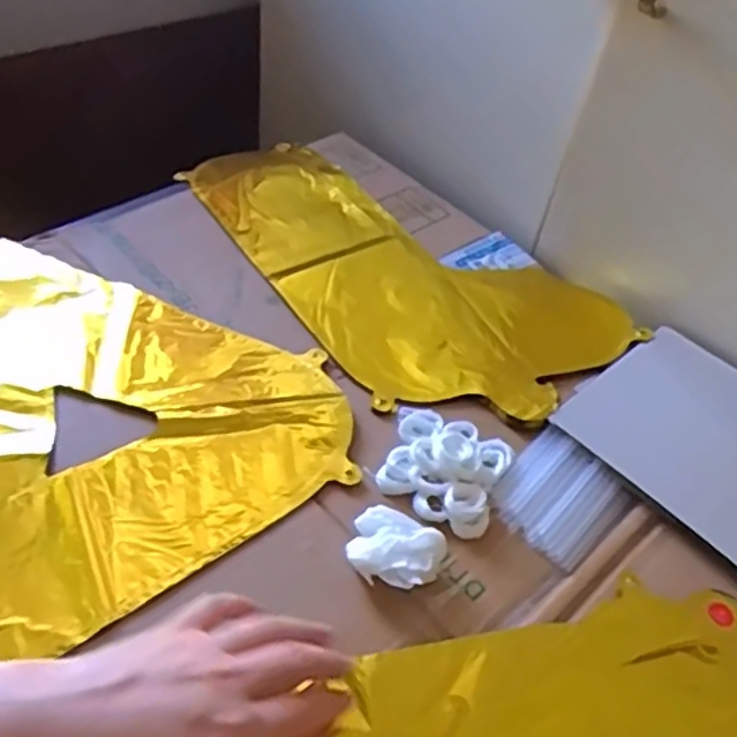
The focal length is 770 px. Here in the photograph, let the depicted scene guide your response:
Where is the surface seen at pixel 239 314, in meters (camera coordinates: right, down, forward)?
(-0.103, -0.043, 0.611)

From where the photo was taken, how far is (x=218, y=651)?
0.35 m

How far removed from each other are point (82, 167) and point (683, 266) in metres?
0.82

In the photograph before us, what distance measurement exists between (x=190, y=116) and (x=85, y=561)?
0.84 meters

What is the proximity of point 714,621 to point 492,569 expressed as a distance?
5.42 inches

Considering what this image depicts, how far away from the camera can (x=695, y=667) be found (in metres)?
0.44

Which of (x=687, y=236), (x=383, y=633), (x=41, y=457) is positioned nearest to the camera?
(x=383, y=633)

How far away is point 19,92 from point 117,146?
0.537 feet

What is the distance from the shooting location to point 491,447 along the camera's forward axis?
523mm

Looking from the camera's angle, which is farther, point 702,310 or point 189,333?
point 702,310

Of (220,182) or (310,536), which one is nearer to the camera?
(310,536)

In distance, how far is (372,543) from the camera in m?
0.45

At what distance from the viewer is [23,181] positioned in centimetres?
106.1

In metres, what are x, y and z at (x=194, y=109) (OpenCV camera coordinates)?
(-0.255, -0.380, 1.123)

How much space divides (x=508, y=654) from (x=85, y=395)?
32.2cm

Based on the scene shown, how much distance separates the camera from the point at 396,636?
0.43 metres

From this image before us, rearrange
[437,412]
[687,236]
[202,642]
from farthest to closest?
[687,236]
[437,412]
[202,642]

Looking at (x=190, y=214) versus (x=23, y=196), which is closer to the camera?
(x=190, y=214)

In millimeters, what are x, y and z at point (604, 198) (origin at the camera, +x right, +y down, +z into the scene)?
(198, -142, 642)

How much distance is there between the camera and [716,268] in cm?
62.5

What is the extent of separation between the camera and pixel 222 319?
607 millimetres

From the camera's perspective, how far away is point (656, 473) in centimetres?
53.1

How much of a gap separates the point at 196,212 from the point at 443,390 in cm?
28.2
